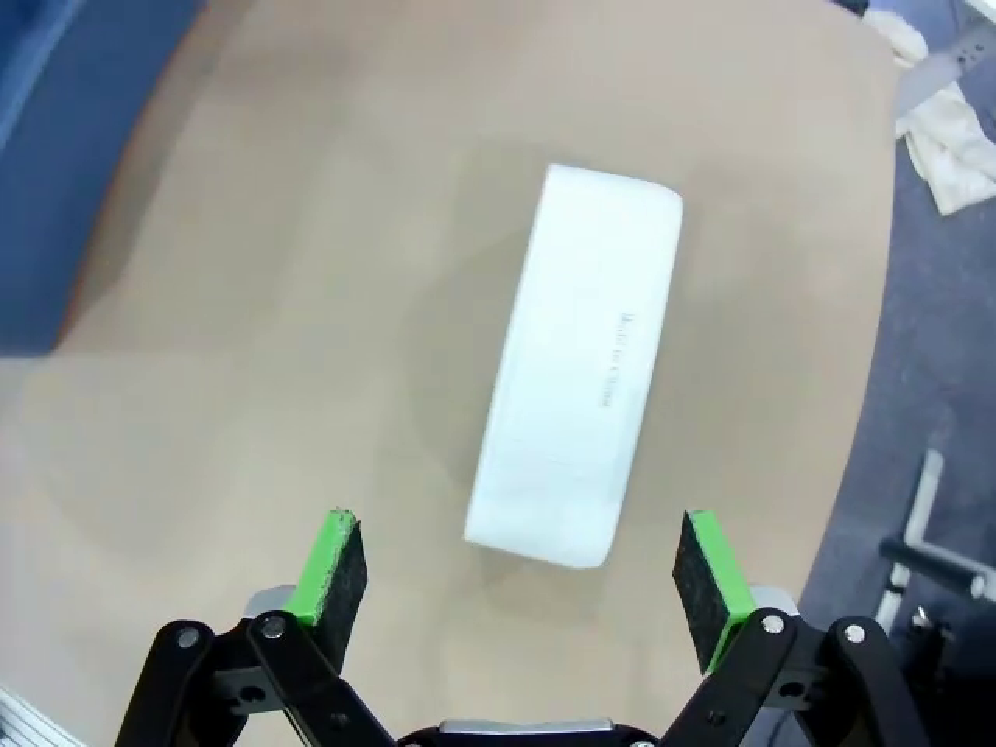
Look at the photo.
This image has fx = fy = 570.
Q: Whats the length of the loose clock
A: roughly 13.2 centimetres
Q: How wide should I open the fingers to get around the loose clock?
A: roughly 4.8 centimetres
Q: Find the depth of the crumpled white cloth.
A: roughly 99.8 centimetres
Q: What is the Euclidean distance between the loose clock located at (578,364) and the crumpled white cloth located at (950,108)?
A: roughly 158.1 centimetres
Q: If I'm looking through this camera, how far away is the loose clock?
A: roughly 17.6 centimetres
